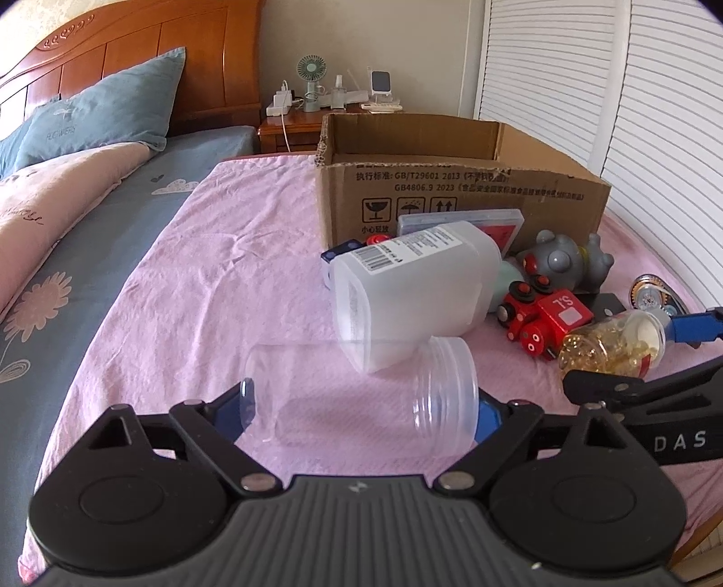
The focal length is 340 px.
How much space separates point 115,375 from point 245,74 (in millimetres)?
1083

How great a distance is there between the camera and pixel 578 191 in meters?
0.223

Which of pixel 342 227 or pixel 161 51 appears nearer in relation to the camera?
pixel 342 227

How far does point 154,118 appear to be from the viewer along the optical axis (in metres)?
0.745

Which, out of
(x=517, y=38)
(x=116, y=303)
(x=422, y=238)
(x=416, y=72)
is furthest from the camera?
(x=416, y=72)

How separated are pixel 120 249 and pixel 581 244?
1.976ft

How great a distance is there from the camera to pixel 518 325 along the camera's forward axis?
18.6 cm

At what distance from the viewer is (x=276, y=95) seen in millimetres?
939

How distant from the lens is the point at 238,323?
0.210 metres

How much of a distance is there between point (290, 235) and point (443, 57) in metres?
1.253

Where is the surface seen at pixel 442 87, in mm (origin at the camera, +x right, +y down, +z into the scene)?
(343, -877, 1134)

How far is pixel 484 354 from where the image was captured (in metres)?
0.192

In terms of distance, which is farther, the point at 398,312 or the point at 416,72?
the point at 416,72

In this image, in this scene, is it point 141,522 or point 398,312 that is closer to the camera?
point 141,522

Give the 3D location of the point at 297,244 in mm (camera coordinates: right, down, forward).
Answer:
(-51, -49, 276)

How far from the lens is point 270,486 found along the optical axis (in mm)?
58

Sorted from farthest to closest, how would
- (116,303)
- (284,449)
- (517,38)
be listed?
(517,38) > (116,303) > (284,449)

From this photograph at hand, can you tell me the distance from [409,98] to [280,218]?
116.5cm

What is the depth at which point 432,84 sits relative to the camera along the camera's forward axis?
112.3 cm

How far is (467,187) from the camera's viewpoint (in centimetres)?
22.1

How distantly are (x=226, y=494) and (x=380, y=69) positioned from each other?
1392mm

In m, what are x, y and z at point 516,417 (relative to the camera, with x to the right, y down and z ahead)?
(0.045, 0.032, 0.083)

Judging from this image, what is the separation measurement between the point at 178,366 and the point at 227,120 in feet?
3.484
